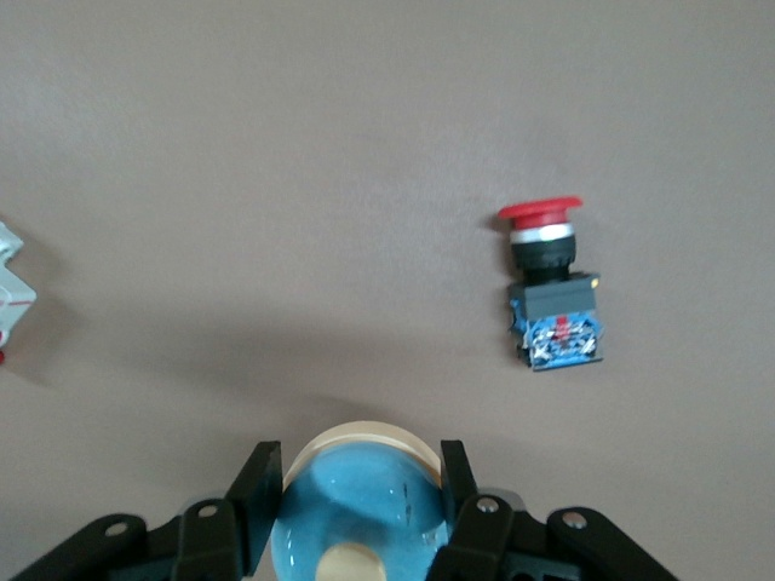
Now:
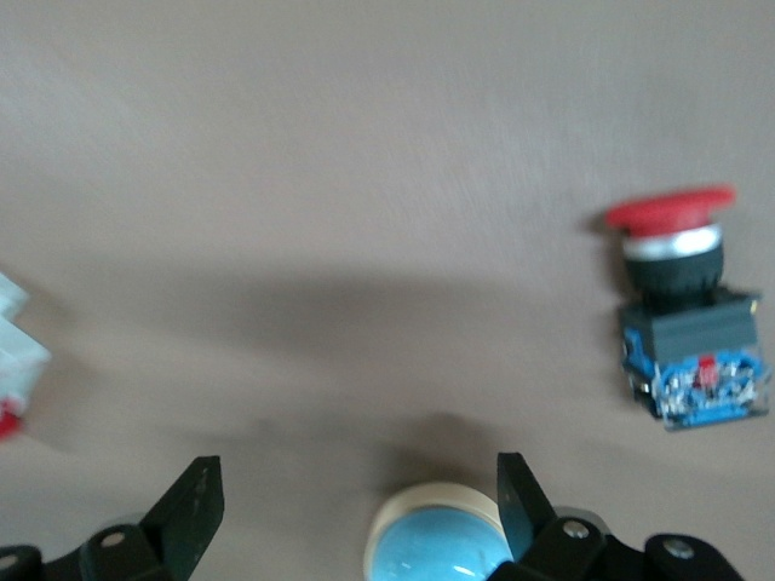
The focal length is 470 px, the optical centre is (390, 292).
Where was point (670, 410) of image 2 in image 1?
[536, 356]
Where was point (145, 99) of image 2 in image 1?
[151, 93]
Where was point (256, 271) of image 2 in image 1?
[229, 238]
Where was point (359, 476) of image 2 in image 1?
[299, 413]
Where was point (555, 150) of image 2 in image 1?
[467, 165]
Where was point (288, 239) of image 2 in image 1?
[258, 214]
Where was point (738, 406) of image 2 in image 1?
[582, 354]
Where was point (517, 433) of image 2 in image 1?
[429, 382]
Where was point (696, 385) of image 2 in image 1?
[554, 337]
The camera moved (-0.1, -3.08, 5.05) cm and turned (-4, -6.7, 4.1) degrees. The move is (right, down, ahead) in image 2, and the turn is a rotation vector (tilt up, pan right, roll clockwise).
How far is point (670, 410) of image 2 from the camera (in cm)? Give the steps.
Match in image 1: (536, 356)
Lens distortion: small
Corrected for the turn = (536, 356) rotated by (4, 6.7, -4.1) degrees = (601, 312)
Parallax in y = 312 - 410 = -98 px
Pixels from centre = 312 - 292 = 20 px
Depth = (focal length × move down - pixels from centre × move ahead) / parallax = (470 × (-3.08) - 20 × 5.05) / (-98) = (-1447.6 - 101) / (-98) = -1548.6 / (-98) = 15.8 cm
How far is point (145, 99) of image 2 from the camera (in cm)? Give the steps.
Match in image 1: (151, 93)
Lens distortion: small
Corrected for the turn = (151, 93) rotated by (4, 6.7, -4.1) degrees = (196, 80)
Parallax in x = 196 - 145 = 51 px
Pixels from centre = 196 - 390 = -194 px
Depth = (focal length × move right - pixels from centre × move ahead) / parallax = (470 × (-0.1) - (-194) × 5.05) / 51 = (-47 - (-979.7)) / 51 = 932.7 / 51 = 18.3 cm
